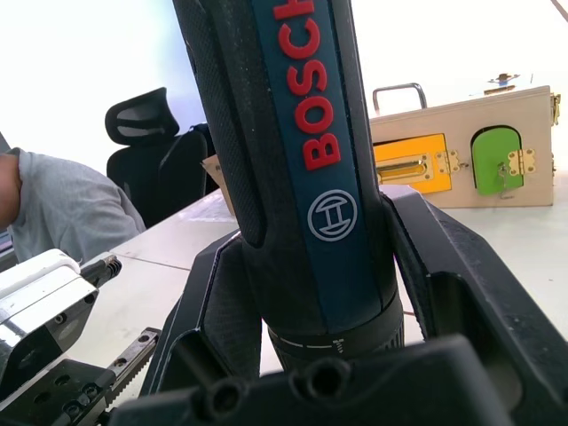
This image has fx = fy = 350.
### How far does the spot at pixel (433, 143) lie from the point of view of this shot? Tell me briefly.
Maybe 0.351 m.

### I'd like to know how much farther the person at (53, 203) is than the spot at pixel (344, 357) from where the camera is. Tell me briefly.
Around 0.748 m, I think.

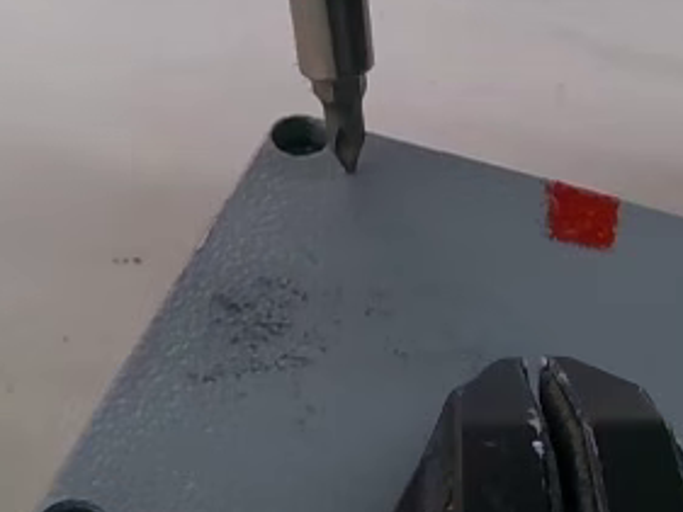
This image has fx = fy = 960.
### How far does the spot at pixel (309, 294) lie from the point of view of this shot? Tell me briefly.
Maybe 0.112 m.

